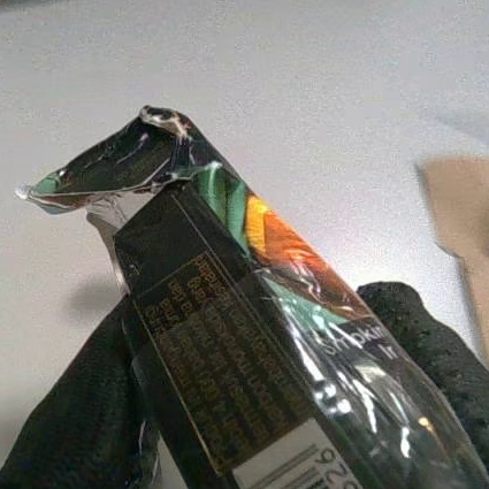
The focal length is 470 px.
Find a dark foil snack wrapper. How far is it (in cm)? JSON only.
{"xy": [310, 437], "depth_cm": 5.6}
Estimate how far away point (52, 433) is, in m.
0.063
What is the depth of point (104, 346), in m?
0.075
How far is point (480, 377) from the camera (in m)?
0.065
